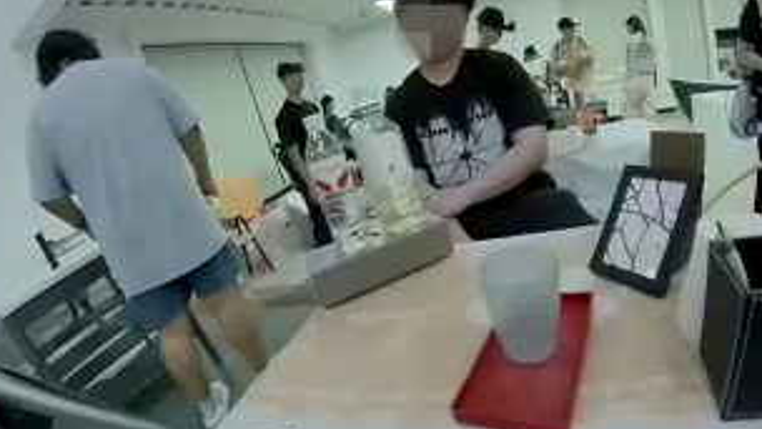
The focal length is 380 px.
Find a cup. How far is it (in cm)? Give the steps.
Pixel: (520, 279)
Edges: (520, 247), (520, 362)
Apparent span = 362 − 247 = 115 px
Actual span ≈ 11.3 cm
Depth = focal length × actual span ÷ apparent span = 380 × 11.3 ÷ 115 = 37.3 cm
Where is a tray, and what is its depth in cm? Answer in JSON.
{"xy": [510, 397], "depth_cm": 32.1}
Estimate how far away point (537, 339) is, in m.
0.342
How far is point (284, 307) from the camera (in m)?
2.374
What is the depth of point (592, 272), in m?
0.470
